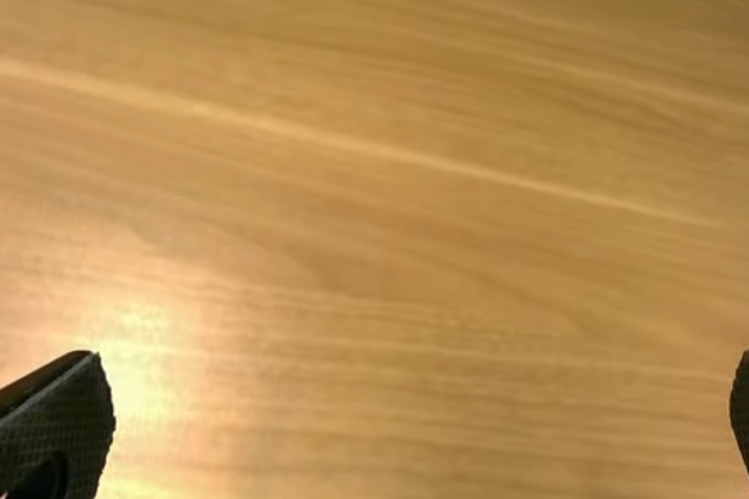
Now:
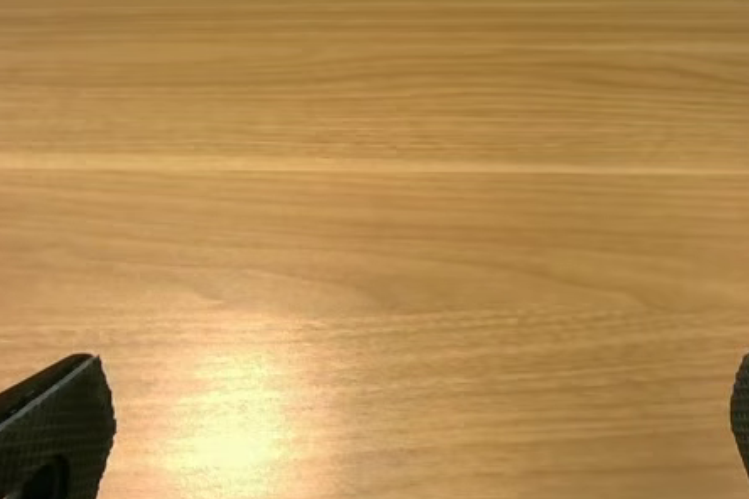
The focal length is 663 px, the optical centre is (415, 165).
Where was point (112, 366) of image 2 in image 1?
[31, 293]
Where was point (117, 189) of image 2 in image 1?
[67, 110]
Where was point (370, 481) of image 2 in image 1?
[288, 459]
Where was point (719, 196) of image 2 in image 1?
[667, 238]
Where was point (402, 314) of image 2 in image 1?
[346, 296]
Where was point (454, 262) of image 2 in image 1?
[406, 253]
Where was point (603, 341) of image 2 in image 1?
[538, 358]
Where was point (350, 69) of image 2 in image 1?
[331, 38]
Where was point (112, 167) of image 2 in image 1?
[66, 86]
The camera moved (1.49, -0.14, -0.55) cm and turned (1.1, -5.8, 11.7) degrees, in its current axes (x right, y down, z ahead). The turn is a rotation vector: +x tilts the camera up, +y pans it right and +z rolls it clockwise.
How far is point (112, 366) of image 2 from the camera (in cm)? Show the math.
Same point in image 1: (31, 293)
Lens distortion: small
Corrected for the turn = (31, 293) rotated by (-1.1, 5.8, -11.7) degrees = (147, 365)
Parallax in x = 147 - 112 = 35 px
Pixels from centre = 147 - 415 = -268 px
Depth = (focal length * move right - pixels from centre * move ahead) / parallax = (663 * 1.49 - (-268) * (-0.55)) / 35 = (987.87 - 147.4) / 35 = 840.47 / 35 = 24.0 cm
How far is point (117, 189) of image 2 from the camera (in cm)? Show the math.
Same point in image 1: (67, 110)
Lens distortion: small
Corrected for the turn = (67, 110) rotated by (-1.1, 5.8, -11.7) degrees = (146, 187)
Parallax in x = 146 - 117 = 29 px
Pixels from centre = 146 - 415 = -269 px
Depth = (focal length * move right - pixels from centre * move ahead) / parallax = (663 * 1.49 - (-269) * (-0.55)) / 29 = (987.87 - 147.95) / 29 = 839.92 / 29 = 29.0 cm
